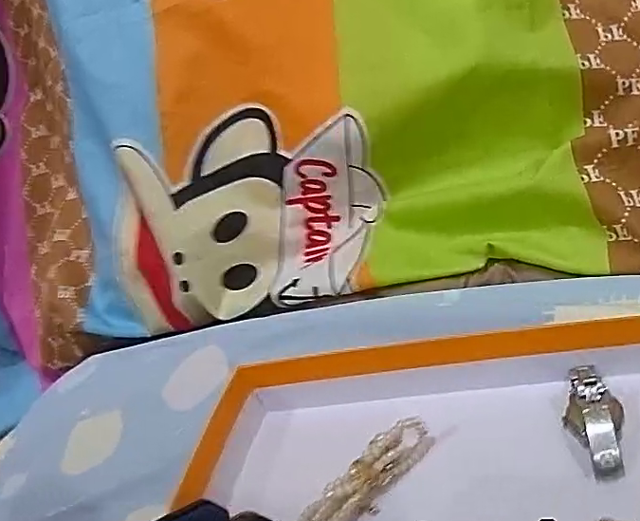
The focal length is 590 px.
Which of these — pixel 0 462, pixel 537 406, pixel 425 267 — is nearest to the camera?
pixel 537 406

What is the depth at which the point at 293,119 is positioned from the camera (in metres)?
0.383

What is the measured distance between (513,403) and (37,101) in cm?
53.1

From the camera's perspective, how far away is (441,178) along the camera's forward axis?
14.37 inches

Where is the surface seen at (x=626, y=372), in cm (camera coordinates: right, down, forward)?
(12.8, 4.4, 21.9)

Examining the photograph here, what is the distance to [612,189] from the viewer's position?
0.300 meters

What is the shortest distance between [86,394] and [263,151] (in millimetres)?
207

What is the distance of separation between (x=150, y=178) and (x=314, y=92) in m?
0.126

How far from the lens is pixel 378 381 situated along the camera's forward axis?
0.264 m

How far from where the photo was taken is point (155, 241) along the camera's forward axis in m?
0.416

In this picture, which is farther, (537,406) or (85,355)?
(85,355)

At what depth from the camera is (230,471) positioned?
0.256m

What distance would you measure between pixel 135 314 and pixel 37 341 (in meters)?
0.147

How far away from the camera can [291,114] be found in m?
0.384

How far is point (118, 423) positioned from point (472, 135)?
10.97 inches

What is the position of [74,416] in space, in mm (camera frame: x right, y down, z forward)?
(-177, 96, 379)

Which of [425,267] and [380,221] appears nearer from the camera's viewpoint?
[425,267]

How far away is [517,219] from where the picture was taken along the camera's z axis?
33.0 centimetres

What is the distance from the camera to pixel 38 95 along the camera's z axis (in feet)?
1.746

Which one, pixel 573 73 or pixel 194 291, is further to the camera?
pixel 194 291

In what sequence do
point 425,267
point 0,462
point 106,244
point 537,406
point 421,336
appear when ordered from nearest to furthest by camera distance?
point 537,406 → point 421,336 → point 425,267 → point 0,462 → point 106,244

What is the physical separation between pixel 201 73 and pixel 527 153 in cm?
22.6

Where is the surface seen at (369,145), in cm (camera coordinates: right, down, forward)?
(2.8, -7.3, 37.1)
